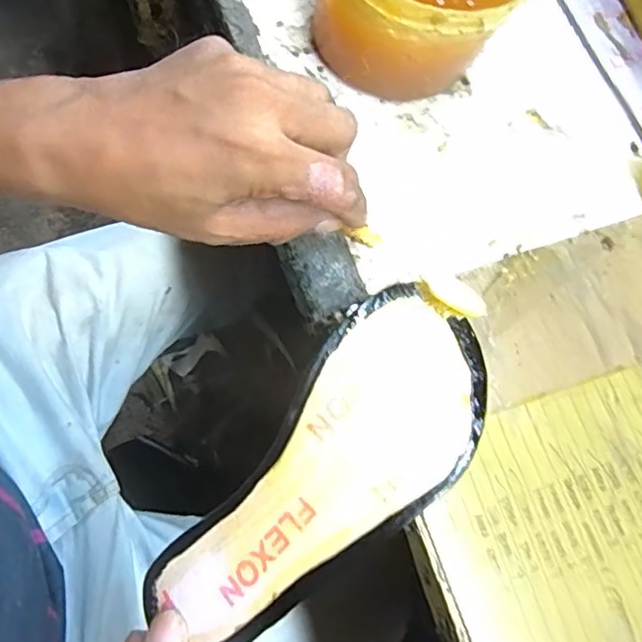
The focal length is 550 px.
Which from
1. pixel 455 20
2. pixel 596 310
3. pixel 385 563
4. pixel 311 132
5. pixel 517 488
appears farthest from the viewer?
pixel 385 563

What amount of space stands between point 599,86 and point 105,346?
42.2 cm

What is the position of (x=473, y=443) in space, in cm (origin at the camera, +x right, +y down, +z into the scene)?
(7.3, 5.8, 29.0)

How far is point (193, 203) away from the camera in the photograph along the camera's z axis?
224 millimetres

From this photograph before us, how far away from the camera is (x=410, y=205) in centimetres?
34.3

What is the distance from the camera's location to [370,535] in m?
0.286

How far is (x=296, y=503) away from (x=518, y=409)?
0.429ft

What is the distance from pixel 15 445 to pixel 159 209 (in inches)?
11.81

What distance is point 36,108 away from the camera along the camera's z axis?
218 mm

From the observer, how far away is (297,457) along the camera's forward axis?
0.291 m

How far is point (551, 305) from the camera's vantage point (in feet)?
1.118

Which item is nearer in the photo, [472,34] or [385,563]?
[472,34]

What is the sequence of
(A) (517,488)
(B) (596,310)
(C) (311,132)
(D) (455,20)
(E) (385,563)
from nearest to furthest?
(C) (311,132) → (D) (455,20) → (A) (517,488) → (B) (596,310) → (E) (385,563)

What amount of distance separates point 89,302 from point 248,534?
0.250 meters

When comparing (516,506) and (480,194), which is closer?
(516,506)

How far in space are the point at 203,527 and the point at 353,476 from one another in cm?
8.7

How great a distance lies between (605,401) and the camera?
0.333 meters

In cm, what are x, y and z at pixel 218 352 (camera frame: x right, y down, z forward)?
(-18.5, 5.3, 98.7)

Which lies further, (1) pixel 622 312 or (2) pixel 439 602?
(1) pixel 622 312

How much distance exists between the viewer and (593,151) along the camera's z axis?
0.377m

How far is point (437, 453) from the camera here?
288 millimetres

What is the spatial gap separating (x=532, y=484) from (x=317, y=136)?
21.3 cm

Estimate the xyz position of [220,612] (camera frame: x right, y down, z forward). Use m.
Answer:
(-0.053, 0.148, 0.300)
